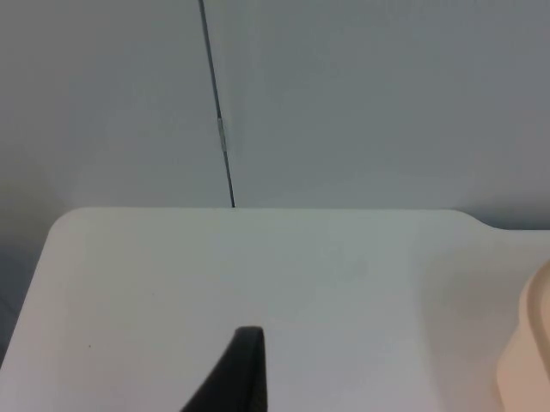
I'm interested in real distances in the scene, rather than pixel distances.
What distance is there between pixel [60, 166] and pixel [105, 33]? 0.195 meters.
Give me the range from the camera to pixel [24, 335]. 0.547 meters.
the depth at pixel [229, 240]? 0.619 meters.
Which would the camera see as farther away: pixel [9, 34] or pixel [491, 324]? Pixel [491, 324].
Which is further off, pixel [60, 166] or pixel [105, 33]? Pixel [60, 166].
